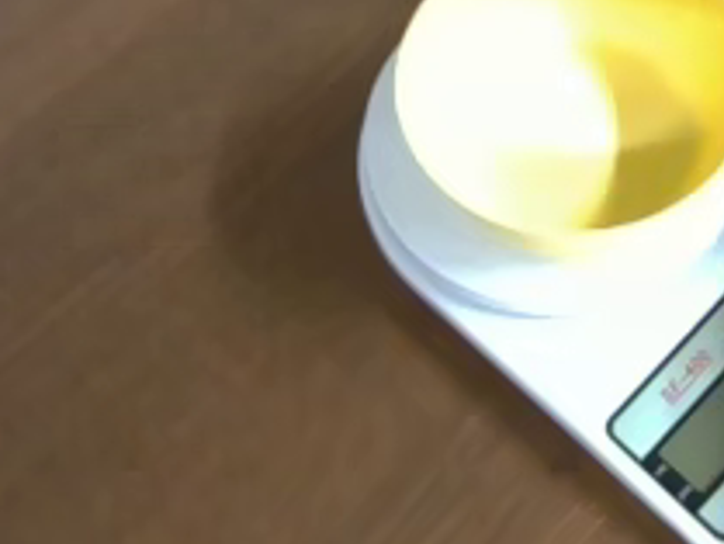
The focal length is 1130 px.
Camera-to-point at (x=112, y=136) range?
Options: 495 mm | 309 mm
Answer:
495 mm
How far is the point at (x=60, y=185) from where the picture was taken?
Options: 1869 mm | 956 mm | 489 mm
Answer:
489 mm
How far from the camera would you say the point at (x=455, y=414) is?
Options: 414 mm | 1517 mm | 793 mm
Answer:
414 mm
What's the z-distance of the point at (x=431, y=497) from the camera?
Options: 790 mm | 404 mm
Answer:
404 mm
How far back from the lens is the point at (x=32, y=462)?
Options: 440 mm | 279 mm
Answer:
440 mm
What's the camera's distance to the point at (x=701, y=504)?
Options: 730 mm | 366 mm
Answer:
366 mm
